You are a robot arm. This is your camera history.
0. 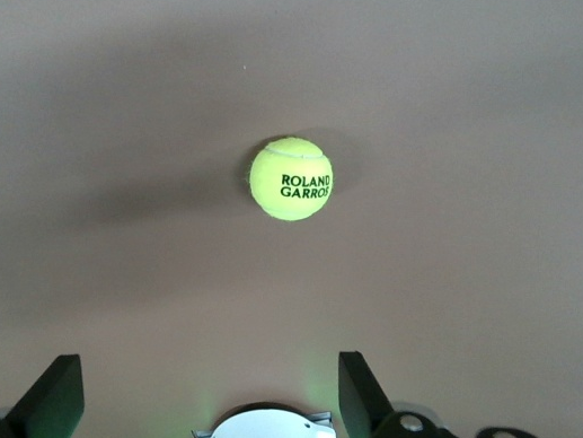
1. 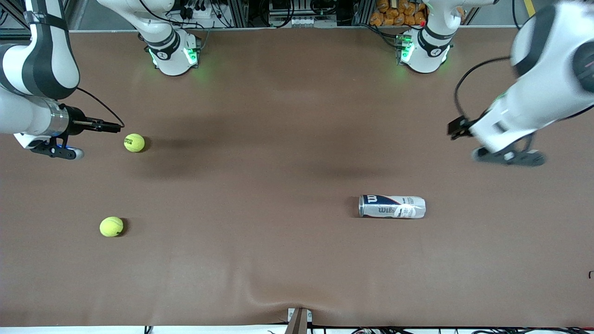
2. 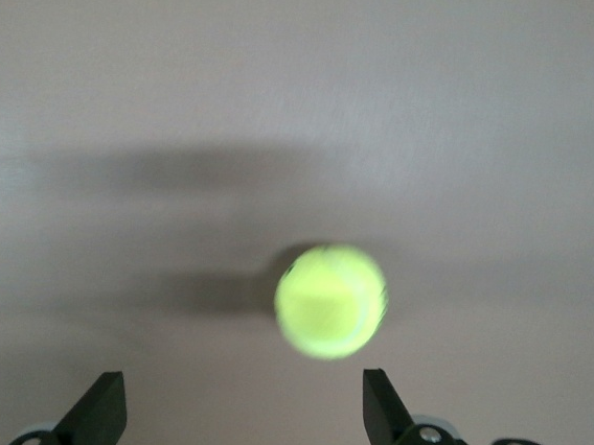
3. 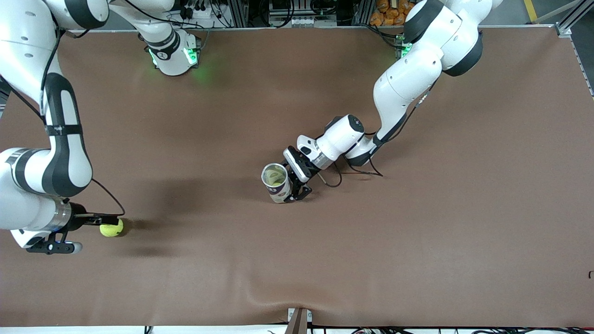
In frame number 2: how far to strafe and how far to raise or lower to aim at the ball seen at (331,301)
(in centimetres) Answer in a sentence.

For the TCP to aim directly at the ball seen at (331,301), the required in-plane correction is 4.6 cm to the right and 1.2 cm up.

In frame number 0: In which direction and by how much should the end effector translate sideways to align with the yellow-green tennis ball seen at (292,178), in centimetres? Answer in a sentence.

The horizontal offset in the image from the tool tip to the yellow-green tennis ball seen at (292,178) is 5.3 cm to the right.

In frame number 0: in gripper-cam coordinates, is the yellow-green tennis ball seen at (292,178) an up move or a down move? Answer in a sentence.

Aiming the end effector at the yellow-green tennis ball seen at (292,178) requires, in the camera image, a move up.

